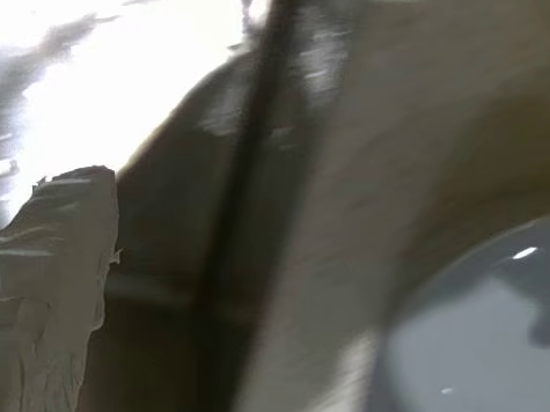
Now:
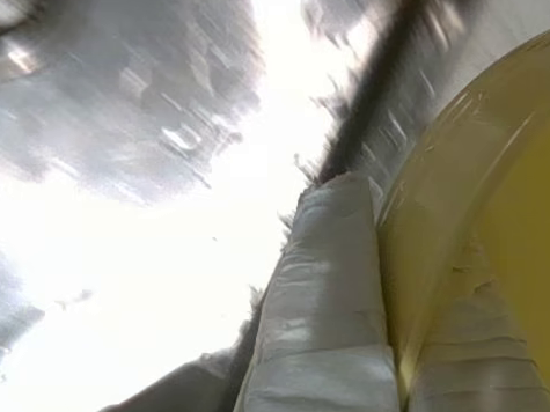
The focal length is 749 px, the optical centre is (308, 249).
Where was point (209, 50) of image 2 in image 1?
out of view
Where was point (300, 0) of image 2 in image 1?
out of view
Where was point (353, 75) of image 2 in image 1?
out of view
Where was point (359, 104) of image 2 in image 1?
out of view
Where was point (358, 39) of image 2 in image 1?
out of view
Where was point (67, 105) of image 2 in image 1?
out of view
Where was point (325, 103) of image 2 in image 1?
out of view
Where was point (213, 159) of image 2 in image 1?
out of view
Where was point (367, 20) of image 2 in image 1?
out of view
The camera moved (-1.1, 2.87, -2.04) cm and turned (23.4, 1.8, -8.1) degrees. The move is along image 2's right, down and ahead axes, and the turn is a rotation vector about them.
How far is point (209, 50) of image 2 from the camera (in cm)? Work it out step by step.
In image 1: out of view, so can't triangulate
Depth by eye: about 45.8 cm
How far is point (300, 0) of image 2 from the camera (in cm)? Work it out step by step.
In image 1: out of view, so can't triangulate
Depth by eye: about 46.0 cm
